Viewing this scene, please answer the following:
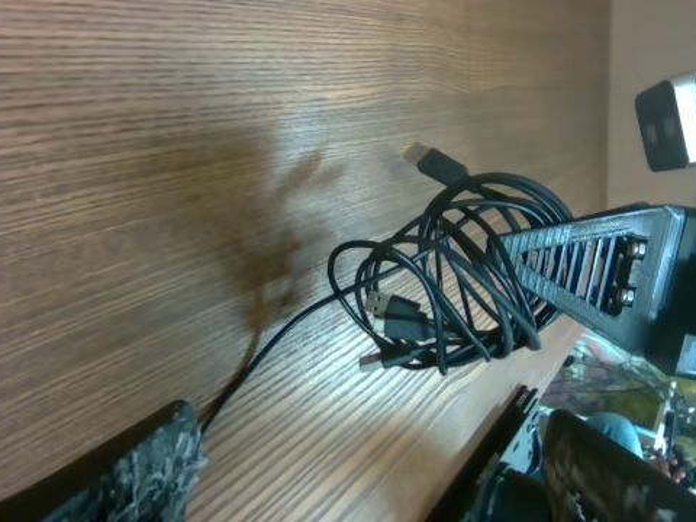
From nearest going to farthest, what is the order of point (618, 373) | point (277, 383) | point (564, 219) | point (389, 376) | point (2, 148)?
point (2, 148) → point (564, 219) → point (277, 383) → point (389, 376) → point (618, 373)

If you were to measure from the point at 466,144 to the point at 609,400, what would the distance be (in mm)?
2378

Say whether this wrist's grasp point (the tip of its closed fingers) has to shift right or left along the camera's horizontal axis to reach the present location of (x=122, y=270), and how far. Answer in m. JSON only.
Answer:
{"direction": "left", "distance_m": 0.096}

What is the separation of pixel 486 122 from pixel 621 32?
45.9 cm

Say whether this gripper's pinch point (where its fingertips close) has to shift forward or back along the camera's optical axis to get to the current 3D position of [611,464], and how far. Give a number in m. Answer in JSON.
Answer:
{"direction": "back", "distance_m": 0.027}

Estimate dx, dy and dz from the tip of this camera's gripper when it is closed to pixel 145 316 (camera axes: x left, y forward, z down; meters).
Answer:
(0.090, 0.109, -0.010)

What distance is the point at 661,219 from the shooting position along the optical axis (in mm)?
189

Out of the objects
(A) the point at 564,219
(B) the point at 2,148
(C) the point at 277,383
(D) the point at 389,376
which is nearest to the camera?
(B) the point at 2,148

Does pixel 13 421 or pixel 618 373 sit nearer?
pixel 13 421

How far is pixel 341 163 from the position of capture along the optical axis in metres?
0.284

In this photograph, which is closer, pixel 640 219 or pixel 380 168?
pixel 640 219

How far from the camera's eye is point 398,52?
0.313 m

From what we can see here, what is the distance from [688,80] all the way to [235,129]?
20.3 centimetres

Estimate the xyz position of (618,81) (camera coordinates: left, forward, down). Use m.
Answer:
(-0.428, 0.713, -0.283)

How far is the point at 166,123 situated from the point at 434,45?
224 mm

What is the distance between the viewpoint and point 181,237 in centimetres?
21.2

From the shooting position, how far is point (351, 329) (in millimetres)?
306

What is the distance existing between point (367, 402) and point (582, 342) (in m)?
2.431

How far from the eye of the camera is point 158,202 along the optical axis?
203mm

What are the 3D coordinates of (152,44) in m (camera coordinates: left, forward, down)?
(0.079, 0.195, -0.088)

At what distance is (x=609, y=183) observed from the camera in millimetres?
770

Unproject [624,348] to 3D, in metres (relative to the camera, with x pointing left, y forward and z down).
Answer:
(-0.121, 0.197, 0.038)

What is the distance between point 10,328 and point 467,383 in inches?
14.59

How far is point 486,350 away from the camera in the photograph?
210mm

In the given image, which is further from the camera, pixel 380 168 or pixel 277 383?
pixel 380 168

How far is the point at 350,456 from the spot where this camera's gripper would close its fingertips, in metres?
0.244

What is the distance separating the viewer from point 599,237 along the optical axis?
201 mm
